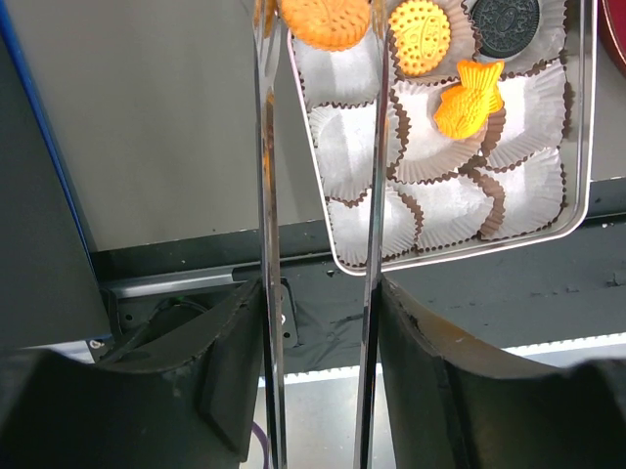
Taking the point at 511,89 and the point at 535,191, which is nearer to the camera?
the point at 511,89

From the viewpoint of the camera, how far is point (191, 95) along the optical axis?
290mm

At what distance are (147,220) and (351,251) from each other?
176 millimetres

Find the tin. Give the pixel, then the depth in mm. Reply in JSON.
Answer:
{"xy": [589, 117], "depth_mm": 245}

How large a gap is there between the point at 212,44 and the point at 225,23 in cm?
1.7

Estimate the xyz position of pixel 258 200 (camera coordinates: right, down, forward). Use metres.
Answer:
(-0.048, -0.028, 0.309)

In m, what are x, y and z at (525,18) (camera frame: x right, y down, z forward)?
(0.140, -0.147, 0.255)

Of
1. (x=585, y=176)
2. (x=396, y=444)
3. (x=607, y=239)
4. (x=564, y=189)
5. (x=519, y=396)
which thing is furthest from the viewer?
(x=607, y=239)

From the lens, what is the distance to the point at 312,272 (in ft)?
1.127

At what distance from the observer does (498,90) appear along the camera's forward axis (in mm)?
250

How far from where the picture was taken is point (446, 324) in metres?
0.095

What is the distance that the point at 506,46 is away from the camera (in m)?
0.261

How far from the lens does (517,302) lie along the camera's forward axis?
352 millimetres

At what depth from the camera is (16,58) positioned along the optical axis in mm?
276

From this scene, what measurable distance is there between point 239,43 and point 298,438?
385 mm

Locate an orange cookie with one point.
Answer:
(325, 23)

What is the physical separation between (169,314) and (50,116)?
181 millimetres

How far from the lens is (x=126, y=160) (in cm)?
30.7

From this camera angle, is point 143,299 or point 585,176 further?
point 143,299
